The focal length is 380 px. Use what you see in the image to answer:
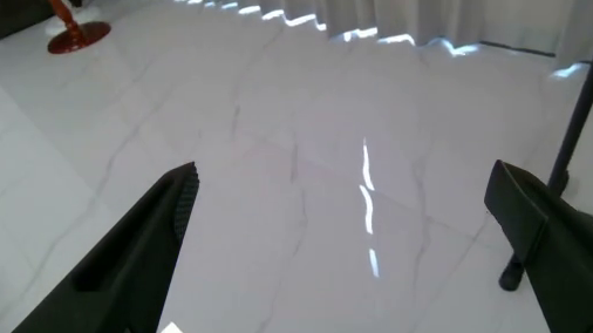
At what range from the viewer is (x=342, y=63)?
5.402 feet

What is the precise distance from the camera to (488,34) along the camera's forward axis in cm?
151.4

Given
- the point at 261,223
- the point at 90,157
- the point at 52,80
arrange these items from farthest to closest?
the point at 52,80
the point at 90,157
the point at 261,223

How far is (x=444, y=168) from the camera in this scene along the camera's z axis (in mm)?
1122

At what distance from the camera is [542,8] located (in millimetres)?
1324

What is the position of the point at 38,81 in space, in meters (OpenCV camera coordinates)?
(-1.402, -0.461, 2.139)

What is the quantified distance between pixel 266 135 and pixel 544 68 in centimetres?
104.3

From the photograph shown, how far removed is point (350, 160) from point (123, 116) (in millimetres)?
1047

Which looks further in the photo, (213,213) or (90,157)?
(90,157)

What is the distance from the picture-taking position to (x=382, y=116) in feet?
4.437

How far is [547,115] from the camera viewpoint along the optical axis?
1.194 m

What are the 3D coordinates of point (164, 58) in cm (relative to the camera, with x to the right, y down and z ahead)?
(-68.0, -56.1, 203.2)

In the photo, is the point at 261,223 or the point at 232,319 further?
the point at 261,223

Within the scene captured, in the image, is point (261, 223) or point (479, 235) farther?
point (261, 223)

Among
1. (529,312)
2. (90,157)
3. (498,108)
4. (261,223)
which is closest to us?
(529,312)

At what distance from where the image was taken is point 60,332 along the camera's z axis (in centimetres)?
11.9

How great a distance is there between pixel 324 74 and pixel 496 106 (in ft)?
2.242

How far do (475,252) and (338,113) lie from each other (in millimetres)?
709

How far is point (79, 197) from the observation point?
4.372 ft

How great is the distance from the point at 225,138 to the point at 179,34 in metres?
1.083

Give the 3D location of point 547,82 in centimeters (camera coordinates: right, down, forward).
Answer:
(88.4, -29.5, 130.2)

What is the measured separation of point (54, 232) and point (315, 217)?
0.843 metres

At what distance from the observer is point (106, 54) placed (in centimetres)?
221.7
